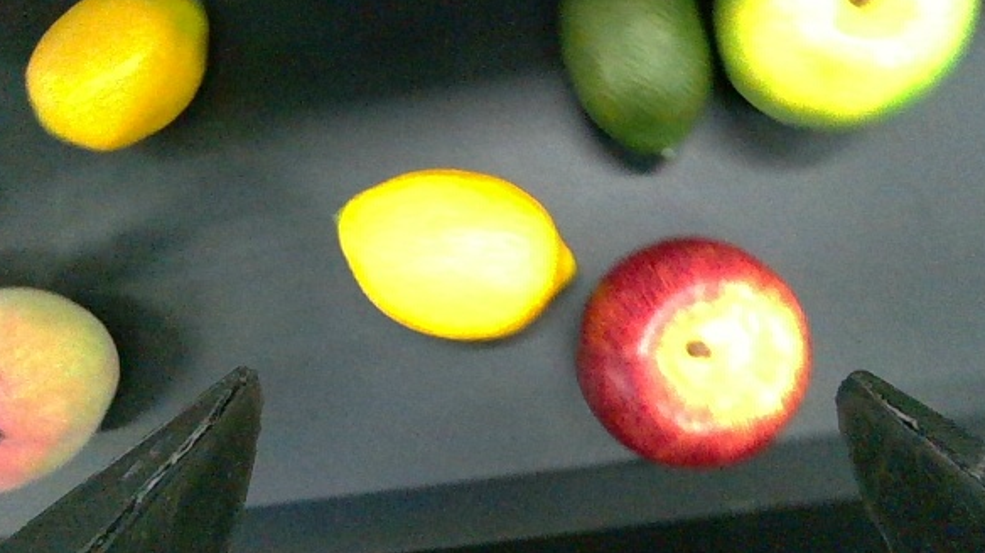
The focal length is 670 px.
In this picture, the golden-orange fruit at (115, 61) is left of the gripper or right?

left

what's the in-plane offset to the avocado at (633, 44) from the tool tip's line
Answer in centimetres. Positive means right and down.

[4.4, -1.0]

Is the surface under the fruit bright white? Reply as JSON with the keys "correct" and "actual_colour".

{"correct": false, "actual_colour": "dark grey"}

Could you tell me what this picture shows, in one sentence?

Several colourful fruits are spread out on a dark grey surface, with the dark tips of a gripper reaching in from the lower corners.

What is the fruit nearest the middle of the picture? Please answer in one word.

Lemon

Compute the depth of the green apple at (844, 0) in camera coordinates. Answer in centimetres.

22.2

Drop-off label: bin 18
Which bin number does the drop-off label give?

The label gives bin 18.

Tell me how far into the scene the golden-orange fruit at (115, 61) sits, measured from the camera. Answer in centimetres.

27.4

